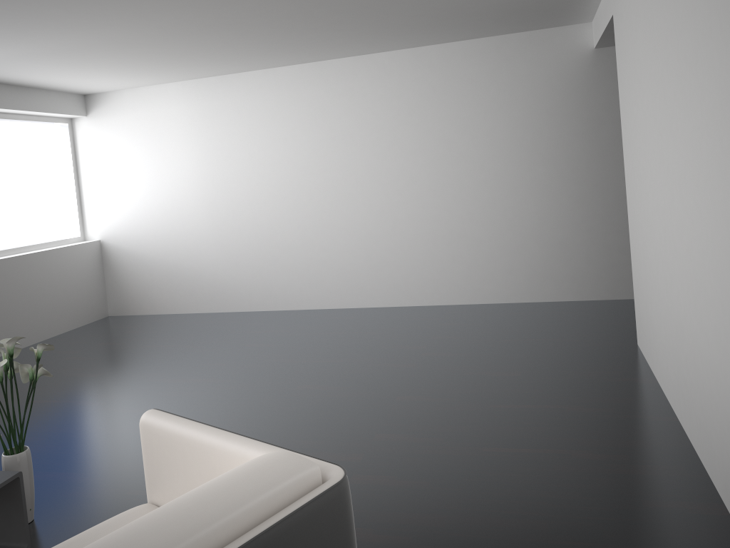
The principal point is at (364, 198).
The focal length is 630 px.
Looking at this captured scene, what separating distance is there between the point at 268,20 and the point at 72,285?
12.7ft

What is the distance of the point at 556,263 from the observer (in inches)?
229

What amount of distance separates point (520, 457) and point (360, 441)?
0.80m

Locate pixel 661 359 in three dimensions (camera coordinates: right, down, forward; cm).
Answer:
(162, 88, 343)

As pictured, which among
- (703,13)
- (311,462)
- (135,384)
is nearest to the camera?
(311,462)

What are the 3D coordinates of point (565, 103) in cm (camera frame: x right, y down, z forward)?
(182, -86, 569)

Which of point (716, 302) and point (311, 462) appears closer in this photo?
point (311, 462)

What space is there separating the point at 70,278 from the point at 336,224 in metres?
2.87

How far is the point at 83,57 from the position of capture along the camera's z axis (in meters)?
5.13

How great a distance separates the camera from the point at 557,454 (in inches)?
112

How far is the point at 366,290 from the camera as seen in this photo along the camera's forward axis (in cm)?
630

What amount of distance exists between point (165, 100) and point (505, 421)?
198 inches

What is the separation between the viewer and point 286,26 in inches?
186

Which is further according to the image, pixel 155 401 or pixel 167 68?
pixel 167 68

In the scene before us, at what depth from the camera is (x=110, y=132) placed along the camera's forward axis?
6959mm

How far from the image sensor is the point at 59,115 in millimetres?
6777

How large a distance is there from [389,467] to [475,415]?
2.27 ft

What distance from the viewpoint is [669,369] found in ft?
10.6

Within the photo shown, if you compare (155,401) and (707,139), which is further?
(155,401)

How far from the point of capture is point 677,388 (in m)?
3.06

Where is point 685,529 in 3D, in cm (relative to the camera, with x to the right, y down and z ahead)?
(113, 116, 221)

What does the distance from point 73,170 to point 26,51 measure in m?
2.55

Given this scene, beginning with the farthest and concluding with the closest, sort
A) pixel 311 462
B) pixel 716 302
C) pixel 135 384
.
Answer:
pixel 135 384 → pixel 716 302 → pixel 311 462
